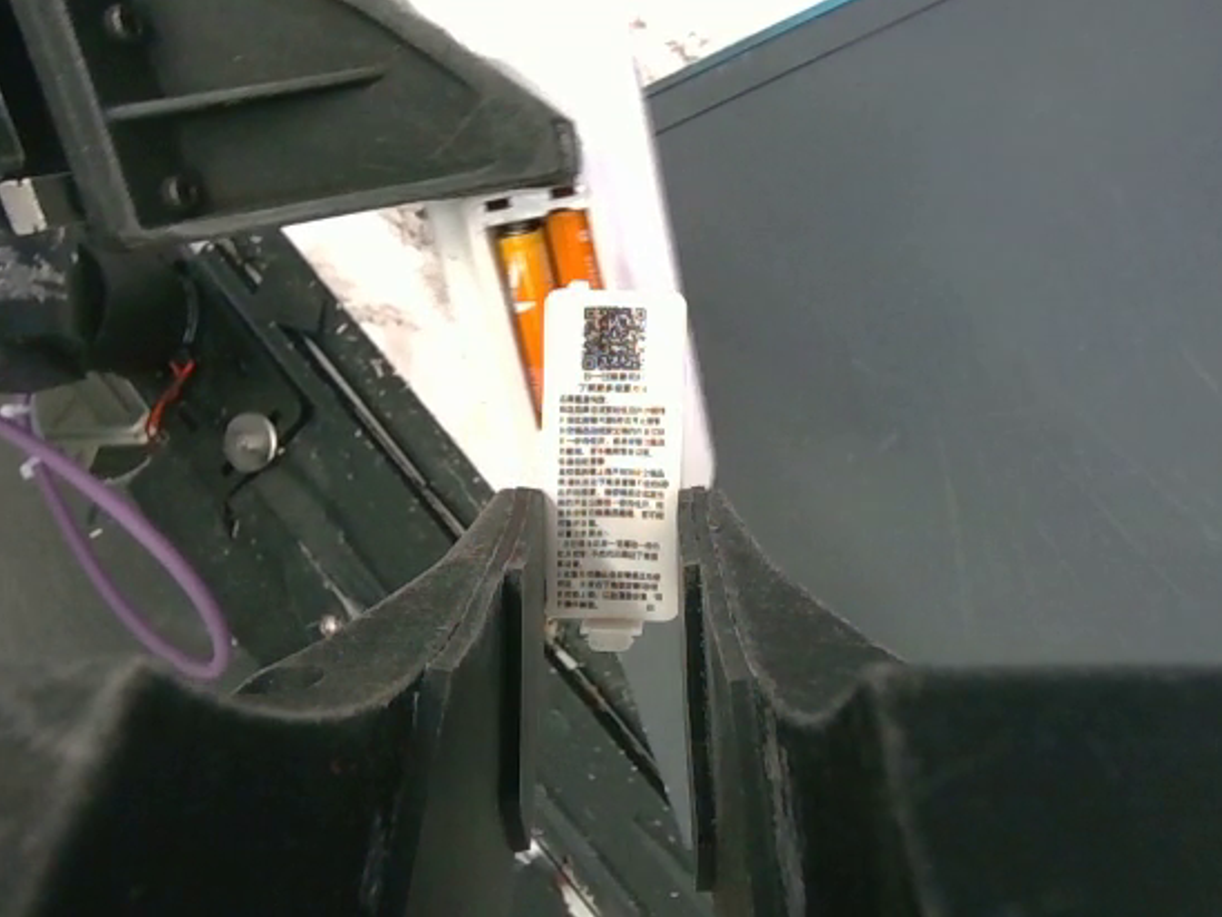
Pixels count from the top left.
A gripper closing on the white labelled plate seen at (616, 422) needs an opening of about 0.023 m.
At full length, the white labelled plate seen at (616, 422) measures close to 0.062 m.
The white labelled plate seen at (616, 422) sits 0.146 m from the camera.
